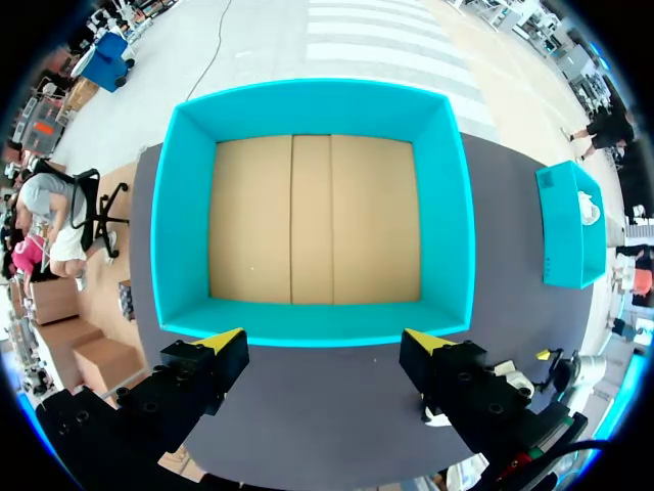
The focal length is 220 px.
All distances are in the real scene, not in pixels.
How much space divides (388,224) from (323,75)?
45.1 cm

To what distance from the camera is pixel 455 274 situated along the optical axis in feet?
0.76

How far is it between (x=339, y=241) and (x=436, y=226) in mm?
149

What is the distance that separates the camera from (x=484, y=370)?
0.169ft

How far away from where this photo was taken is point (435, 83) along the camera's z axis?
16.99 inches

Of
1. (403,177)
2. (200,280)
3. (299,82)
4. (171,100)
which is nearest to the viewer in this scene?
(299,82)

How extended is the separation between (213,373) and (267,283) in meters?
0.27

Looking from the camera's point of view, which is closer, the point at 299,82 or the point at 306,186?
the point at 299,82

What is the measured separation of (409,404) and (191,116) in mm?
644

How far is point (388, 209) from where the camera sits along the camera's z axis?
33.4 centimetres

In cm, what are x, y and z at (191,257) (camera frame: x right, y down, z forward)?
(-19.9, 1.0, 27.9)

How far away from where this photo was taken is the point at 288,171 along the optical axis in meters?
0.33

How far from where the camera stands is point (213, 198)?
33.0cm

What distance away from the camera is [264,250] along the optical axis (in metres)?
0.33

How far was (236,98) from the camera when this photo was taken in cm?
21.3

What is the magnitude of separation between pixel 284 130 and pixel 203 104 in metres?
0.14

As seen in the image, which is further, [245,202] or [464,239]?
[245,202]

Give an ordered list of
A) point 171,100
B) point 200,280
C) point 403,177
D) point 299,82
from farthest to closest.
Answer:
1. point 171,100
2. point 403,177
3. point 200,280
4. point 299,82

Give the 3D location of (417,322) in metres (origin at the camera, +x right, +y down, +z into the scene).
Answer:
(0.110, 0.086, 0.231)

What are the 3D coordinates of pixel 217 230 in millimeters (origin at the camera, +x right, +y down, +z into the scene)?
(-181, -33, 330)

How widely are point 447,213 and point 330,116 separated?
214 millimetres

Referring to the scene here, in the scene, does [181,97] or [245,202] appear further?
[181,97]

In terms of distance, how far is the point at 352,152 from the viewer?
33.2 centimetres
